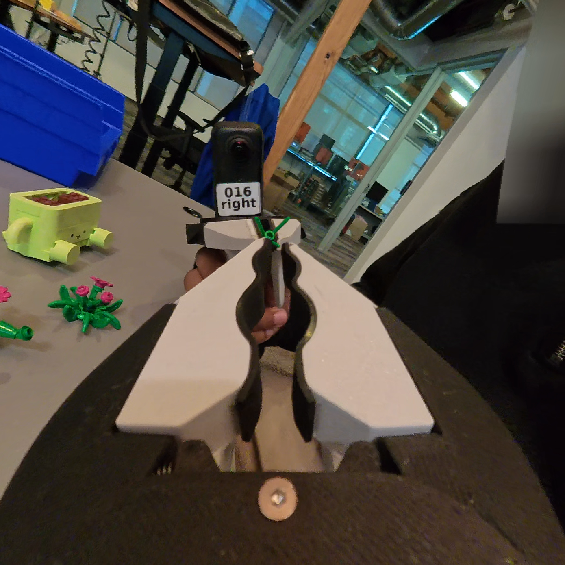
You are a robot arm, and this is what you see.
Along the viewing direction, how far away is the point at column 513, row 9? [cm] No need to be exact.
257 cm.
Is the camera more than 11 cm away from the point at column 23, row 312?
Yes
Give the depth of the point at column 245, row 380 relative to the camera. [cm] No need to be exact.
It's roughly 7 cm from the lens.
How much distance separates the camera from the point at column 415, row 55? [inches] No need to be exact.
Its depth is about 151 in.
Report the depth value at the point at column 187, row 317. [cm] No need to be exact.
About 9 cm from the camera.
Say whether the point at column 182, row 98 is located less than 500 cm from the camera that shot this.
Yes
